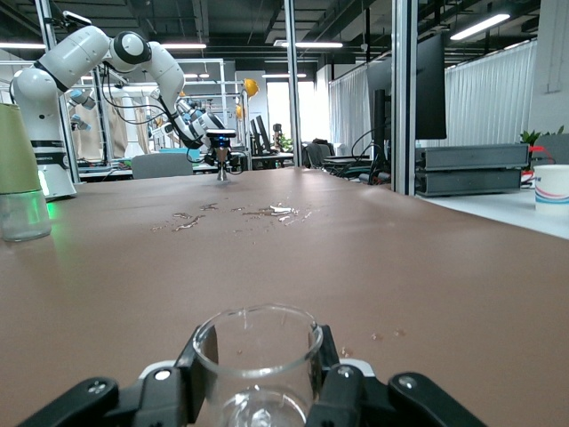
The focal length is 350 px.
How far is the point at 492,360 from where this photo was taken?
0.219 meters

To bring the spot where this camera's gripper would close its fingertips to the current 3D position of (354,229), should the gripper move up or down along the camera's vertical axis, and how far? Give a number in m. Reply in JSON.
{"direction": "up", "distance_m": 0.037}

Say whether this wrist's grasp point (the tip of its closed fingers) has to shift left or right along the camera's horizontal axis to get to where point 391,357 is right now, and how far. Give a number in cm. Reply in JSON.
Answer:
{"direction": "right", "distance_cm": 8.1}

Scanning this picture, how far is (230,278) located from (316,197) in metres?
0.549

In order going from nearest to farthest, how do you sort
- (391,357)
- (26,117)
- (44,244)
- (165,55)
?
(391,357) → (44,244) → (26,117) → (165,55)

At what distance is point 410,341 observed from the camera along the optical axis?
24.6 cm

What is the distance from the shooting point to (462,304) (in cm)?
29.3

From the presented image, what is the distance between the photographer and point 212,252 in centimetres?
47.9

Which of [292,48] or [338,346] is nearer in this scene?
[338,346]

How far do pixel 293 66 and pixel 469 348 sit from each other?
1814 mm

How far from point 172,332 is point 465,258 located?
0.330 metres

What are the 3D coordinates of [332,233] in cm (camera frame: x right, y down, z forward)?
(7.1, 2.9, 53.9)

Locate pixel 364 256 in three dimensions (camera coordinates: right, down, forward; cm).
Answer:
(9.7, 5.2, 42.7)

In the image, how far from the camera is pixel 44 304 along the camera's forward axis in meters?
0.339

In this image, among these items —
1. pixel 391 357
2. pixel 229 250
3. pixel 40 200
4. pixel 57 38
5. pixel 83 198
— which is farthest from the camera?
pixel 57 38

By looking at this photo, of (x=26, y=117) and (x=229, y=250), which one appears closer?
(x=229, y=250)

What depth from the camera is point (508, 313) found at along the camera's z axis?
0.900 ft

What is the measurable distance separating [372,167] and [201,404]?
1.059 meters

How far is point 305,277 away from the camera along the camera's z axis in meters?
0.370

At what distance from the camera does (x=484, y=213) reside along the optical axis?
662 mm

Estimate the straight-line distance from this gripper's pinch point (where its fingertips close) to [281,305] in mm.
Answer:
150

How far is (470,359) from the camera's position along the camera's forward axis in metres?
0.221

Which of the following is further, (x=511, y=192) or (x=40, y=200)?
(x=511, y=192)

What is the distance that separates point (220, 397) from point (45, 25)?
2042 millimetres

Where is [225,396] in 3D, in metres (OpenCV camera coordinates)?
(-0.022, 0.065, 0.122)

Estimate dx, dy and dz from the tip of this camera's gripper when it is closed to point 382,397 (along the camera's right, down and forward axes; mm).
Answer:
(41, -2, -55)

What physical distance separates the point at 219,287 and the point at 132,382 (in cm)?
14.7
